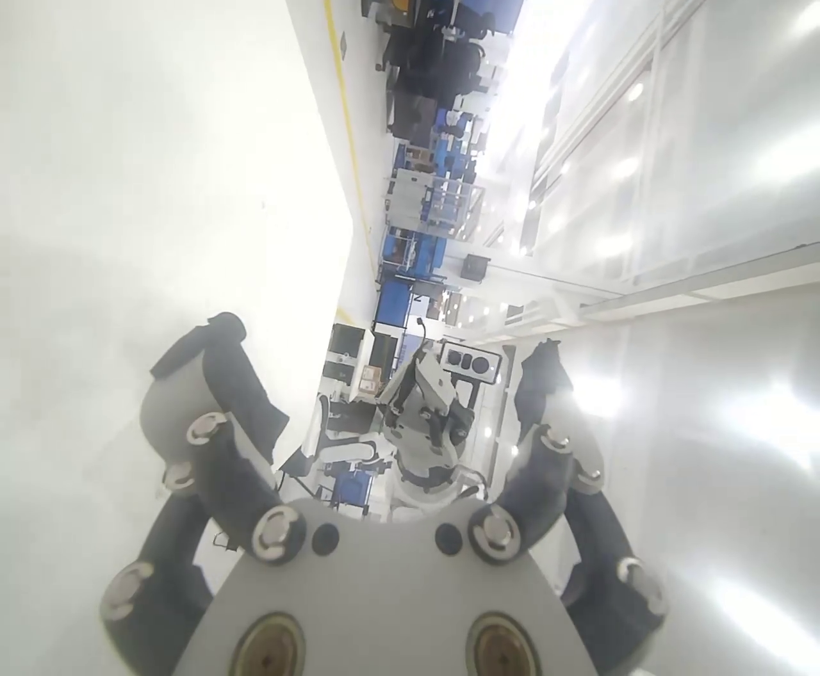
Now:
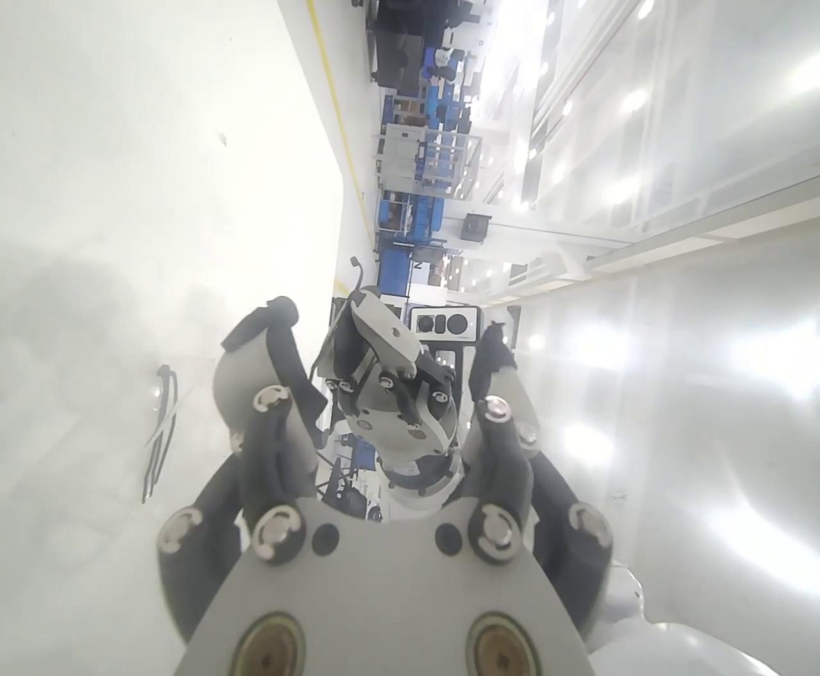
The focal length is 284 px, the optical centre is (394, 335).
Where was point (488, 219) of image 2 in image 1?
[487, 261]
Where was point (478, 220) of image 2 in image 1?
[478, 261]
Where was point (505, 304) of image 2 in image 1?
[500, 342]
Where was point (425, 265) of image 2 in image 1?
[425, 298]
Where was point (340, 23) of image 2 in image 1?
[363, 83]
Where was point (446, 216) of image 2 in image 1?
[448, 254]
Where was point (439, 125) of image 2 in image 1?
[446, 174]
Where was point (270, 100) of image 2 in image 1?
[297, 171]
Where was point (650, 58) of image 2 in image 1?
[639, 133]
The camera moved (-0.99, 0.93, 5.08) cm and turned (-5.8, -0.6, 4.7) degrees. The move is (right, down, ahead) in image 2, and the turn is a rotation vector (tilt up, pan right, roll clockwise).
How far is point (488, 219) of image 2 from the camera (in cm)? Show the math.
In image 1: (487, 261)
Lens distortion: small
Without the rotation = (487, 261) rotated by (5.8, 0.6, -4.7) degrees = (486, 221)
Parallax in x = 486 - 488 = -2 px, too small to triangulate
Estimated depth ≈ 543.3 cm
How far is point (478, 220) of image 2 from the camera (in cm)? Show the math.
In image 1: (478, 261)
Lens distortion: small
Without the rotation = (478, 261) rotated by (5.8, 0.6, -4.7) degrees = (476, 222)
Parallax in x = 476 - 478 = -2 px, too small to triangulate
Estimated depth ≈ 545.5 cm
